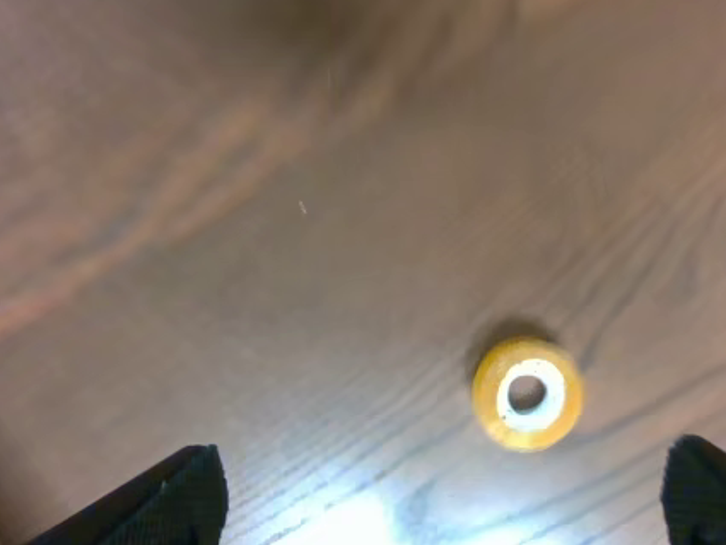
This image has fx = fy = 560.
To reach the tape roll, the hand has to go right.
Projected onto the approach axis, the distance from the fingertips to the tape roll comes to 157 mm.
